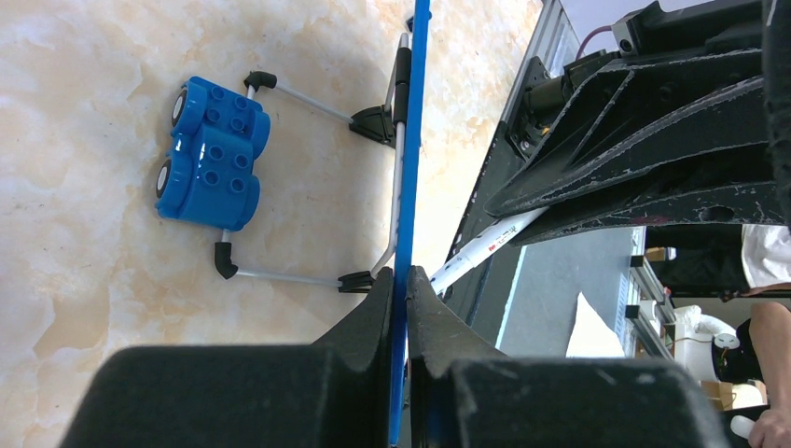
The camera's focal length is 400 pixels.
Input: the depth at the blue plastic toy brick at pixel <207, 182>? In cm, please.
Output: 23.4 cm
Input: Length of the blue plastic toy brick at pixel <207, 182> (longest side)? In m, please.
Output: 0.091 m
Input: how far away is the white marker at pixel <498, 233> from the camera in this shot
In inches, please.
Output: 6.7 in
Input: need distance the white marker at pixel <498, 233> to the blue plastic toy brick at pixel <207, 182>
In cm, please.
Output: 17.0 cm
